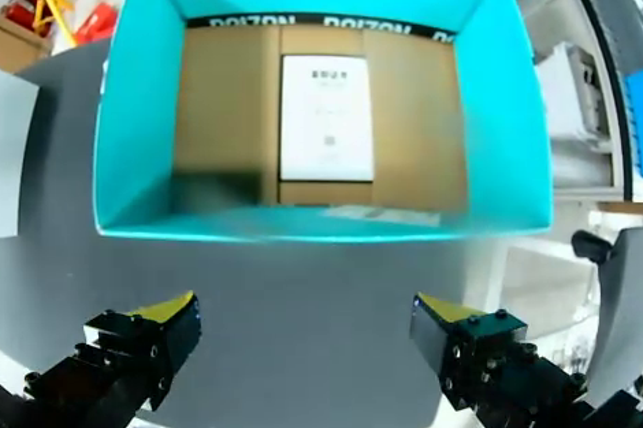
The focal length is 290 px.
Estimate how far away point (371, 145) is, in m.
0.346
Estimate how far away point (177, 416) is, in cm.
34.8
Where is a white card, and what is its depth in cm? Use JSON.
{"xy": [327, 146], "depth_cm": 34.7}
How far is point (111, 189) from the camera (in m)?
0.210
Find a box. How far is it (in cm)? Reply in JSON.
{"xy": [188, 134], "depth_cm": 34.3}
